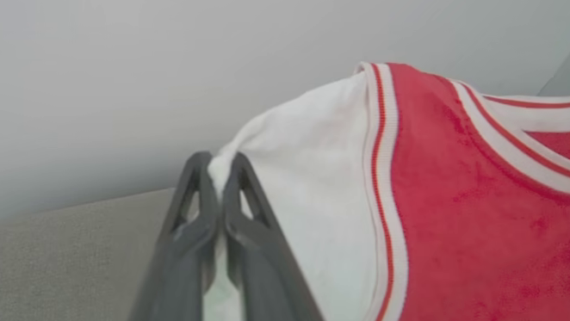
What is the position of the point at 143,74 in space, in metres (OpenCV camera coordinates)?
(-0.164, -0.099, 0.468)

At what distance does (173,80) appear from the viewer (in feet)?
1.609

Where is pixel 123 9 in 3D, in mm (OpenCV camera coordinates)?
(-162, -151, 395)

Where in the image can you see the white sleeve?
(310,207)

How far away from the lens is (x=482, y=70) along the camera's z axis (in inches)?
25.70

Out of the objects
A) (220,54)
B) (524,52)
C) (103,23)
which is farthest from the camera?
(524,52)

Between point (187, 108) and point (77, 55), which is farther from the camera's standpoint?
point (187, 108)

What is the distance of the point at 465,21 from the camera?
55.7cm

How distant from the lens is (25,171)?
1.802ft

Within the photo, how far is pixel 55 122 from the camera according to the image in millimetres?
490

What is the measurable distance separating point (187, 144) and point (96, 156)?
0.126 metres

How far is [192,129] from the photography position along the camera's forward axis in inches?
22.45

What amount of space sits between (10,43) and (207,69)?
0.706 feet

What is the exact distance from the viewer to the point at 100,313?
413mm

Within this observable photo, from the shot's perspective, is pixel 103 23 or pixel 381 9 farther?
pixel 381 9

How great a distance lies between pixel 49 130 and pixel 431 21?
0.501 m

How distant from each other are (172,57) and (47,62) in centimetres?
13.6

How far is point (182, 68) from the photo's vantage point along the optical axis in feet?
1.572
